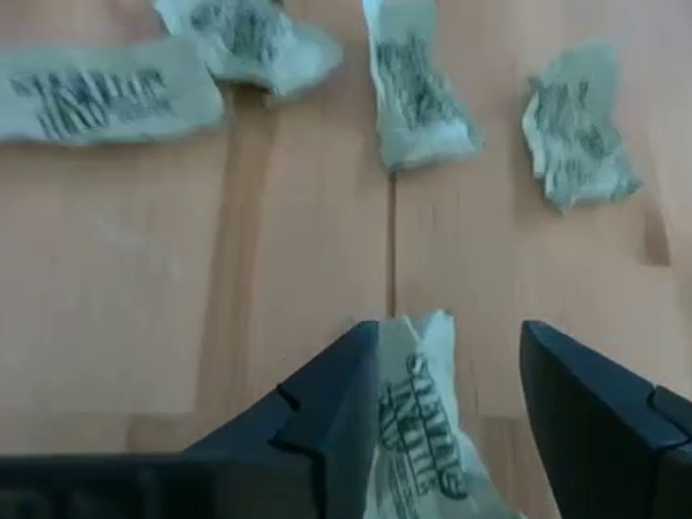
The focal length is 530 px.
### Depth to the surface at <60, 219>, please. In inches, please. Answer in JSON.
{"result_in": 5.2}

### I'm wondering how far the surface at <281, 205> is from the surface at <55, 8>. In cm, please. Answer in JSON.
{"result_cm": 8.1}

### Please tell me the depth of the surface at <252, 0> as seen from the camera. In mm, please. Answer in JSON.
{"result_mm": 152}

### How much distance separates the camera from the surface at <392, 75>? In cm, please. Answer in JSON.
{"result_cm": 14.8}

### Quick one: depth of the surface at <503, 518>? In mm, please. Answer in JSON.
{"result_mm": 118}

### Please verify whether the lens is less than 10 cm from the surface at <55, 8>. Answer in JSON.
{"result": false}

